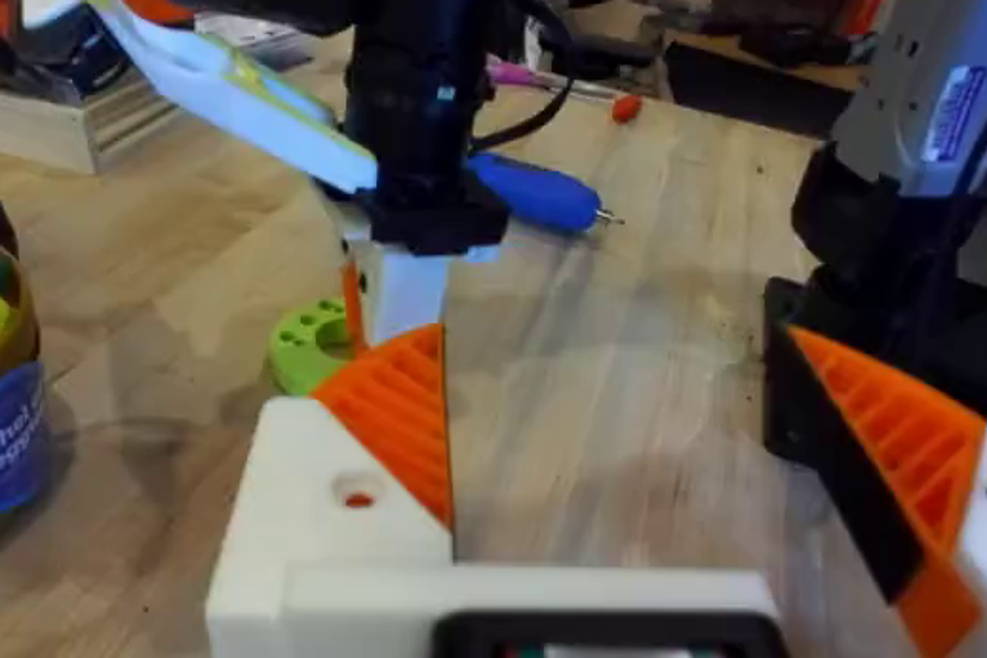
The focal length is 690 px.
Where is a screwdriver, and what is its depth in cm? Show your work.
Position in the image: (548, 198)
Edge pixels: (535, 222), (552, 170)
Span in the image = sqrt((552 - 535)^2 + (222 - 170)^2) = 55 px
Real span ≈ 4.4 cm
Depth = focal length * real span / span in the image = 690 * 4.4 / 55 = 55.2 cm
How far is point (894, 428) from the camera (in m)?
0.163
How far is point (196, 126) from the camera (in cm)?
65.5
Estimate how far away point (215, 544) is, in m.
0.313
